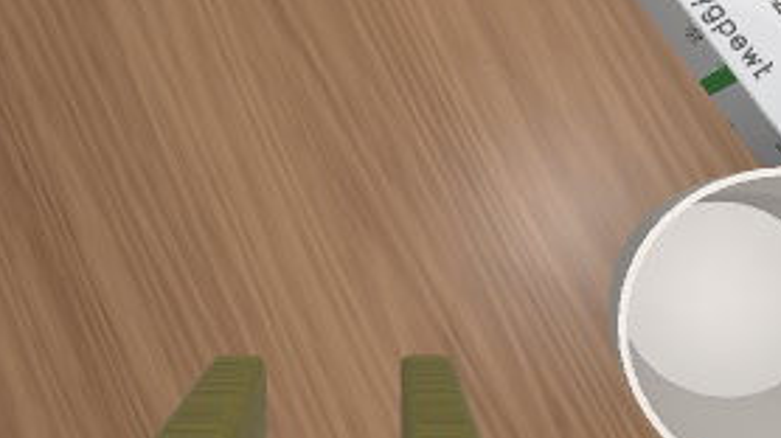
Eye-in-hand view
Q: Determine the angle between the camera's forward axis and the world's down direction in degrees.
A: 10
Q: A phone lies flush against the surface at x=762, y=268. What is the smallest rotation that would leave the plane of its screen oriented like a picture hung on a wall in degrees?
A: 90
